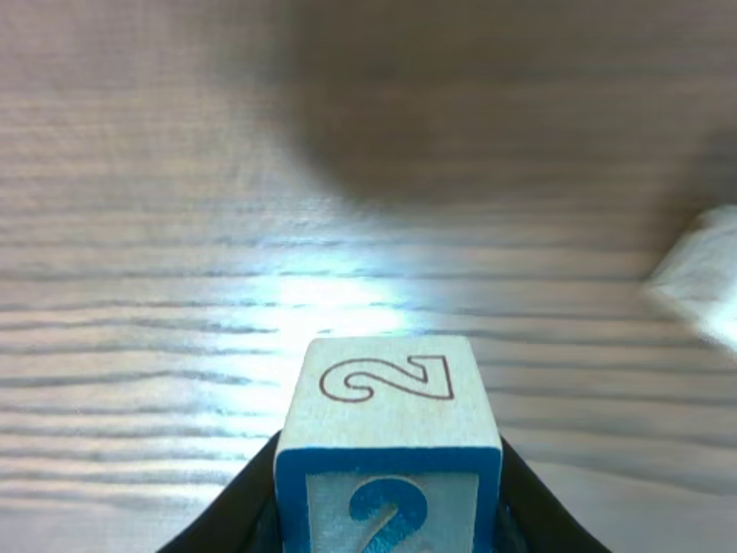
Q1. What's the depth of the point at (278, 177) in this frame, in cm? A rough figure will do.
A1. 14 centimeters

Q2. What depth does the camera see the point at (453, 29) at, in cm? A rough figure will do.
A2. 13 centimeters

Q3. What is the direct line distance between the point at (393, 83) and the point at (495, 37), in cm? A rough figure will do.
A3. 3 centimeters

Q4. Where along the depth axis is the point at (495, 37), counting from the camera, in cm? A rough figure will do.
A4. 13 centimeters

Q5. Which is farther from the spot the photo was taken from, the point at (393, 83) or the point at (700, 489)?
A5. The point at (700, 489)

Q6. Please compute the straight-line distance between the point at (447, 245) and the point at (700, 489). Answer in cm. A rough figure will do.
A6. 13 centimeters

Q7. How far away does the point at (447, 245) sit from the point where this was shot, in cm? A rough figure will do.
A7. 15 centimeters

